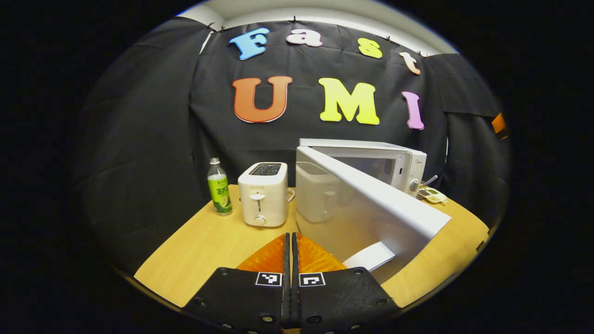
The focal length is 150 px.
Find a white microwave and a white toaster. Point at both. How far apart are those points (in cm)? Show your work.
White microwave: pixel (388, 161), depth ~ 40.3 cm
White toaster: pixel (262, 183), depth ~ 33.5 cm
Gap in the image plane ~ 37.5 cm
Depth gap = 40.3 - 33.5 = 6.8 cm
Straight-line distance = sqrt(gap in the image plane**2 + depth gap**2) = sqrt(37.5**2 + 6.8**2) = 38.1 cm
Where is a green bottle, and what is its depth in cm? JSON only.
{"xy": [217, 175], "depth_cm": 37.7}
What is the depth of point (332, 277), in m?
0.061
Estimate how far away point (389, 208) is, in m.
0.095
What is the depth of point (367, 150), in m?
0.349
